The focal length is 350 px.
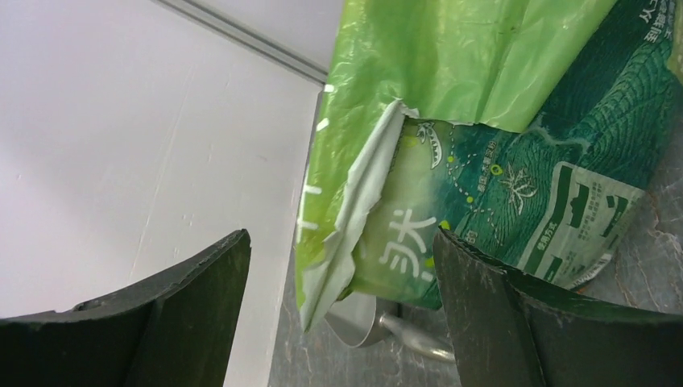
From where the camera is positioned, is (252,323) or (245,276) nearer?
(245,276)

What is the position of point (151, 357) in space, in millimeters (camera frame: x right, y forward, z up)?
(-42, 74, -35)

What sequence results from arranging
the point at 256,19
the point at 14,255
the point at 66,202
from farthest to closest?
the point at 256,19, the point at 66,202, the point at 14,255

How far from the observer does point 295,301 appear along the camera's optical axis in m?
0.563

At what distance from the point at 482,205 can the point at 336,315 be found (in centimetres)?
29.7

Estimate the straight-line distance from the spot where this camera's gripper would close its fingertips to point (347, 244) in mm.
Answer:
17

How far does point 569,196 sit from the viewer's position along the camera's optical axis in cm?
17.3

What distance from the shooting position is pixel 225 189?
0.603 meters

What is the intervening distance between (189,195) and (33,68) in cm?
27.0

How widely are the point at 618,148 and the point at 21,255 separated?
2.051 ft

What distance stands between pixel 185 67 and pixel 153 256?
326 millimetres

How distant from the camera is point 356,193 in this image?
161 mm

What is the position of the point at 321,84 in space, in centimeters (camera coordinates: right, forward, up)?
(-5.4, 74.9, 23.7)

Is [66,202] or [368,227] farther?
[66,202]

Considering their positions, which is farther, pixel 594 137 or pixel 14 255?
pixel 14 255

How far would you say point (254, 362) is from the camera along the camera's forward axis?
0.572m

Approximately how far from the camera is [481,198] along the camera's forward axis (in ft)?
0.558

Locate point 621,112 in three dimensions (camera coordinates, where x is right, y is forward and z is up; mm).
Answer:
(130, 163, 39)

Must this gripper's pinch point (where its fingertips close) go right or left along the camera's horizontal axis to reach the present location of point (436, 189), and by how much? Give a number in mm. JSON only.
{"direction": "right", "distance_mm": 46}

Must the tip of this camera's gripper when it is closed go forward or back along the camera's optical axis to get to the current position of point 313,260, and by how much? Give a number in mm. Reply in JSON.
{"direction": "forward", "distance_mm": 18}

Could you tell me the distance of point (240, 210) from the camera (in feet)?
2.003

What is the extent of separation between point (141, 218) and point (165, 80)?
0.771ft

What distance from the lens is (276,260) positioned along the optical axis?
2.062ft

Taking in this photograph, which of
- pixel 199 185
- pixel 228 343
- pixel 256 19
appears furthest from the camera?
pixel 256 19

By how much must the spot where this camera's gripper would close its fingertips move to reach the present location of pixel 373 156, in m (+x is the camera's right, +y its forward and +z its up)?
(0.014, 0.008, 0.036)

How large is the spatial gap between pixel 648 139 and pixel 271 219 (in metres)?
0.556

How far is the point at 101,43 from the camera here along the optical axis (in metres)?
0.538
